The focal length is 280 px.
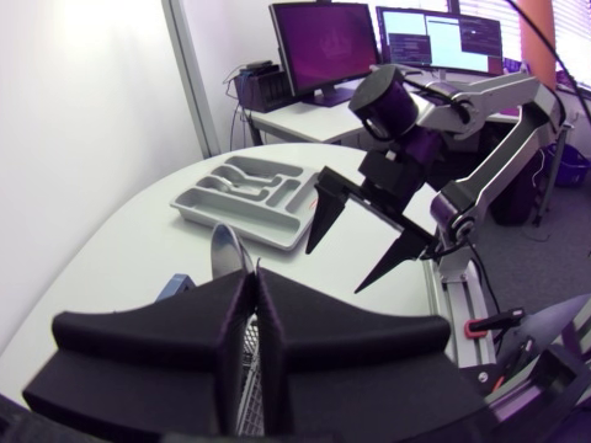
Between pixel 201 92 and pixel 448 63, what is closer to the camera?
pixel 201 92

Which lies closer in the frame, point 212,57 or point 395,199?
point 395,199

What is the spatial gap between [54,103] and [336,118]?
3.555 ft

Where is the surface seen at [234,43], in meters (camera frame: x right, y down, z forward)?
(-0.400, -1.287, 1.690)

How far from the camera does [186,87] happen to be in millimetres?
851

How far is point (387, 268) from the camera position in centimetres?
28.0

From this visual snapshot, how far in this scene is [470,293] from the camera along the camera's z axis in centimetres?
38.6

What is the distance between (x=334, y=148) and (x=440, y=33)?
1.213 meters

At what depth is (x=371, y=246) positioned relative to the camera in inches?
21.94

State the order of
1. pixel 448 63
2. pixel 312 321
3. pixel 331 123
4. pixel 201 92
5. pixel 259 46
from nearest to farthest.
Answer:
pixel 312 321
pixel 201 92
pixel 331 123
pixel 448 63
pixel 259 46

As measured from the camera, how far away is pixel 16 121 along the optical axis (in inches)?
15.55

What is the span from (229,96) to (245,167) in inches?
36.67

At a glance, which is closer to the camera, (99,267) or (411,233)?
(411,233)

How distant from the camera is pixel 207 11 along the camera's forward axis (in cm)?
129.2

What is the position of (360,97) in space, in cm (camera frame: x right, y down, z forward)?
(7.1, -12.6, 26.6)

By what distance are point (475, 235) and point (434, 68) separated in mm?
1532

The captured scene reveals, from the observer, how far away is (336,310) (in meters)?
0.060

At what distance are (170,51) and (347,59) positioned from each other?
2.948 feet

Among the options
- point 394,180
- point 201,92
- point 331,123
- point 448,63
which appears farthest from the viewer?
point 448,63

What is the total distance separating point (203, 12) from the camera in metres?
1.262

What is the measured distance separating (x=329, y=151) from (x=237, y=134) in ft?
3.118

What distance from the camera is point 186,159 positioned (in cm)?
122.9

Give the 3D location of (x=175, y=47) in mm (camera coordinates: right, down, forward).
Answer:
(-390, -594, 750)
